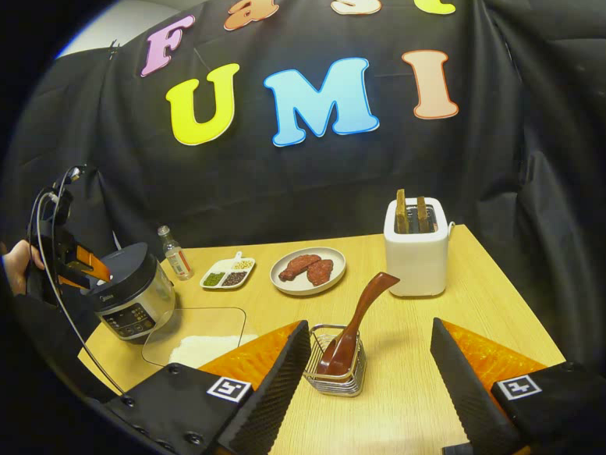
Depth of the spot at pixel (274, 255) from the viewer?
About 0.780 m
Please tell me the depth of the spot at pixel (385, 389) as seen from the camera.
About 0.268 m
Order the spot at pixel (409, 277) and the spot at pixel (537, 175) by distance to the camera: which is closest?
The spot at pixel (409, 277)
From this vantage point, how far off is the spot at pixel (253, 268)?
About 0.736 m
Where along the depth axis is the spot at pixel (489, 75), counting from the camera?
About 0.530 m
